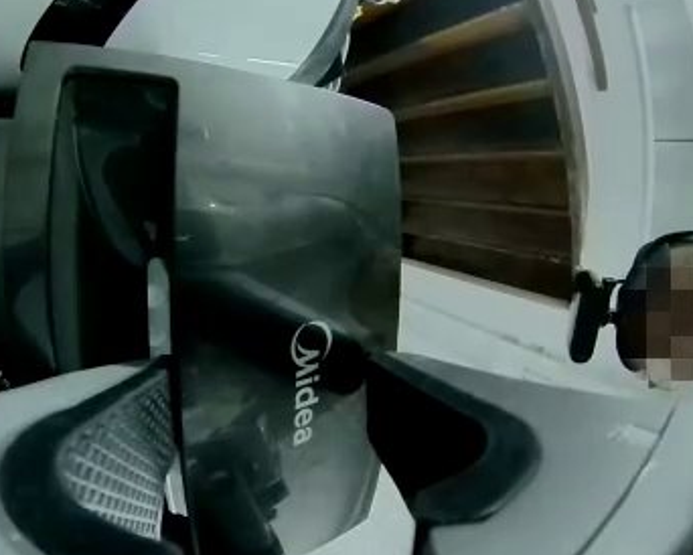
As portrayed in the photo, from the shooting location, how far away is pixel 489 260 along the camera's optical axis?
6.042 feet

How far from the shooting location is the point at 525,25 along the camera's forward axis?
82.8cm

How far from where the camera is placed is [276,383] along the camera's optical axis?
0.337 feet

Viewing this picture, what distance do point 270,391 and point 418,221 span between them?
2.032 m

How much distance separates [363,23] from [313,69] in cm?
124.2

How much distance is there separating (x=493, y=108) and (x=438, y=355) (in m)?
1.696

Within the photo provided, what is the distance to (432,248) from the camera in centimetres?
217.3

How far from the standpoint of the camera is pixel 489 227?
5.417 ft

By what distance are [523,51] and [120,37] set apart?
128.2 centimetres

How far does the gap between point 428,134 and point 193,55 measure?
1.419 metres

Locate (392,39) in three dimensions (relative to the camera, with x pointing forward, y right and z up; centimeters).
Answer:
(117.3, 26.9, 107.1)

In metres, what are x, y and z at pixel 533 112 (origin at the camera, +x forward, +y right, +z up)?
(1.083, 0.791, 0.612)

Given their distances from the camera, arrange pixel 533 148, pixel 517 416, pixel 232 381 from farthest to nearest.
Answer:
pixel 533 148, pixel 232 381, pixel 517 416

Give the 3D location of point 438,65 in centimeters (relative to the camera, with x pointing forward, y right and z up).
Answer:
(119.5, 46.6, 92.1)

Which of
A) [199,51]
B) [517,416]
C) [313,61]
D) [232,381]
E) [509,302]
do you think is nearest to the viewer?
[517,416]

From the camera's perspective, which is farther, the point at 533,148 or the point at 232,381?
the point at 533,148

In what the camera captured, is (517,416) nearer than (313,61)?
Yes

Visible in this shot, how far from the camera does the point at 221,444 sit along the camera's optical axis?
3.77 inches

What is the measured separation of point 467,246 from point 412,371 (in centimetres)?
200.0

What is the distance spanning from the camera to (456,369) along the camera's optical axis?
10.0 centimetres

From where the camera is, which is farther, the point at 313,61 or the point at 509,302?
the point at 509,302

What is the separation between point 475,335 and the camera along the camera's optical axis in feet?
5.876

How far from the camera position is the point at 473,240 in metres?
1.735
